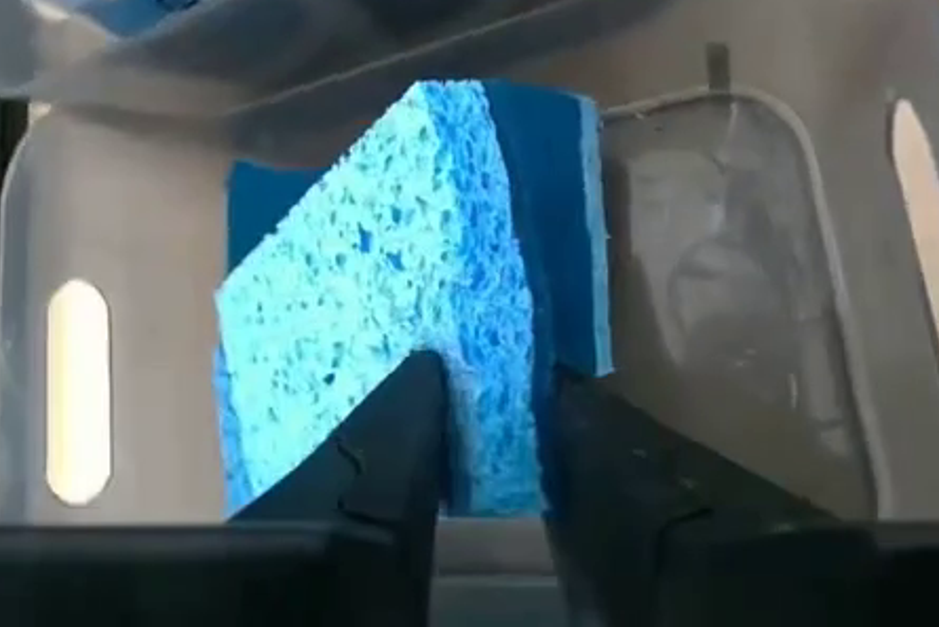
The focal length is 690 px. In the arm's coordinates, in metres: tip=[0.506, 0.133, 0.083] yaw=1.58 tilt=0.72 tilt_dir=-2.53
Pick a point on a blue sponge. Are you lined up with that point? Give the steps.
Blue sponge: pixel (404, 321)
Going straight down, the gripper lands at: (473, 373)
Gap right in the picture ≈ -0.008 m
Gap up in the picture ≈ 0.008 m
Picture right, in the arm's axes = (cos(yaw), sin(yaw)) = (cos(1.58), sin(1.58)) = (-0.009, 1.000)
Picture up, in the arm's axes = (-sin(yaw), cos(yaw)) = (-1.000, -0.009)
Move = gap right × picture right + gap up × picture up = -0.008 × (-0.009, 1.000) + 0.008 × (-1.000, -0.009) = (-0.008, -0.008) m
Goal = tip + move = (0.506, 0.133) + (-0.008, -0.008) = (0.498, 0.125) m
Distance to move = √((-0.008)² + (-0.008)²) = 0.011 m
Lined up (within 0.02 m)? 0.011 < 0.02, so yes
